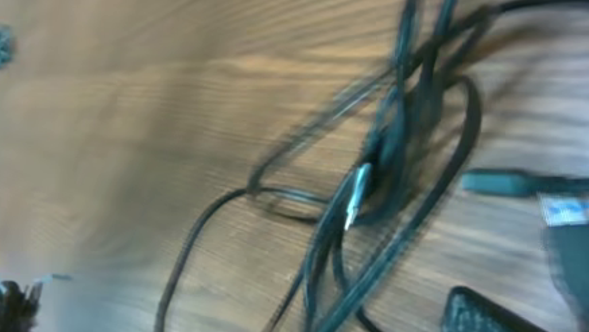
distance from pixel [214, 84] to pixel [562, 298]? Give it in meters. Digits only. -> 0.248
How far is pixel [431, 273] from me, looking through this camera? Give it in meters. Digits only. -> 0.202
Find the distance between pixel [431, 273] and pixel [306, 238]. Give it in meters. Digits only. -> 0.072
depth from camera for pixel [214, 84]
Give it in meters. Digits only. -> 0.329
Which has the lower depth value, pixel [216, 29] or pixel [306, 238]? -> pixel [306, 238]
